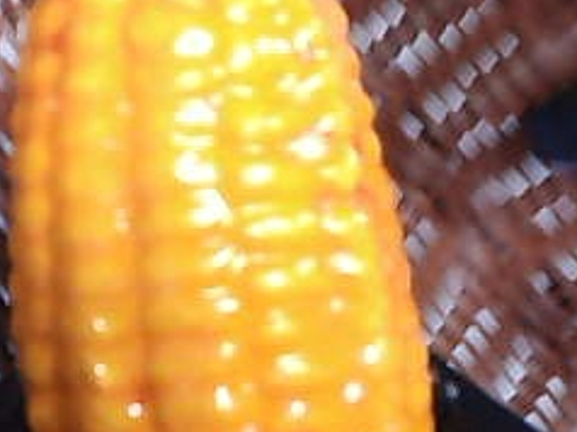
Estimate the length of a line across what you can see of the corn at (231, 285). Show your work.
True span ≈ 4.1 cm
Edge pixels: (13, 295), (410, 277)
Span in the image = √((410 − 13)² + (295 − 277)²) = 397 px
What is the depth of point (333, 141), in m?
0.109
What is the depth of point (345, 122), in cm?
11.1
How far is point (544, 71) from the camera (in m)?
0.230
